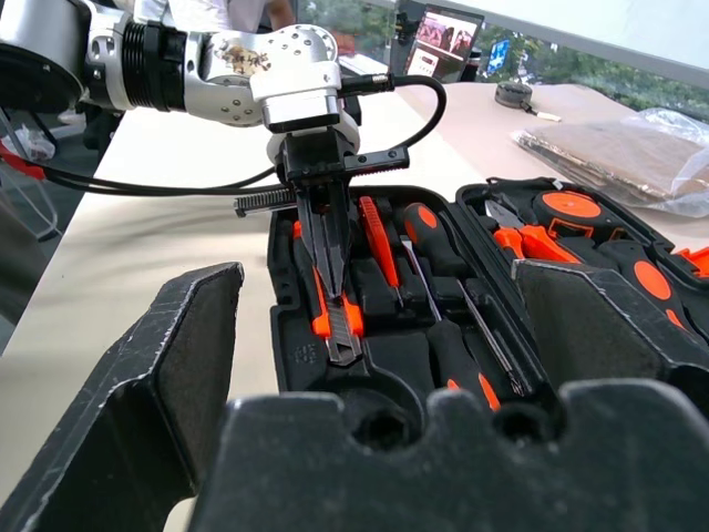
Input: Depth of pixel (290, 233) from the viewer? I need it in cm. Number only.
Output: 32.2
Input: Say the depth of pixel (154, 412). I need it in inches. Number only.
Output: 2.3
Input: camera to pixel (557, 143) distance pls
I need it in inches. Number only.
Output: 20.4
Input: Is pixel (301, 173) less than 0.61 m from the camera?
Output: Yes
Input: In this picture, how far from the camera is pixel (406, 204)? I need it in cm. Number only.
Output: 36.8
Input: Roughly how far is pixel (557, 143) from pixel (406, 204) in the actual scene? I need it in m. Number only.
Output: 0.267
